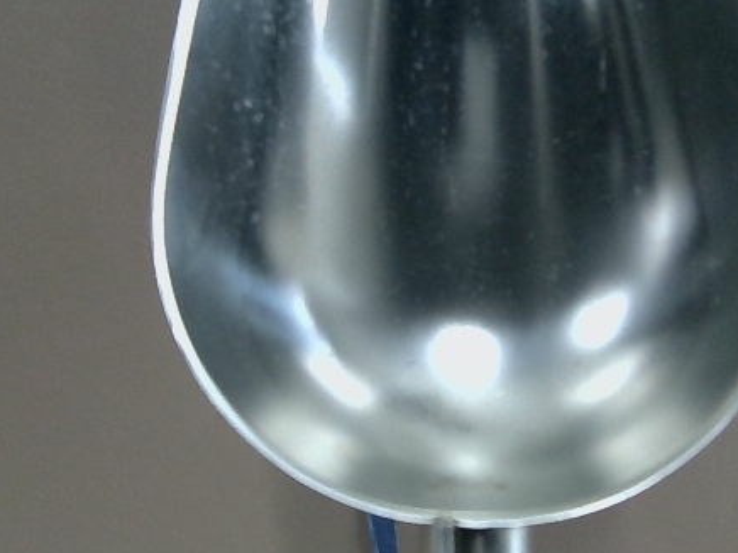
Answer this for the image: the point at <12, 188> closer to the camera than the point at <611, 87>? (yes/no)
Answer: No.
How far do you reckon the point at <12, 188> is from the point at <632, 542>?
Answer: 21.1 cm.
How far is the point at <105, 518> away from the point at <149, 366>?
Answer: 5.0 cm.
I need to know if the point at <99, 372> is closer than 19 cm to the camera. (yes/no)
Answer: No.
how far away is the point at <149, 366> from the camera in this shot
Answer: 23.8 cm.
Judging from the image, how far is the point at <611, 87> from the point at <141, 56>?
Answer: 13.8 cm.
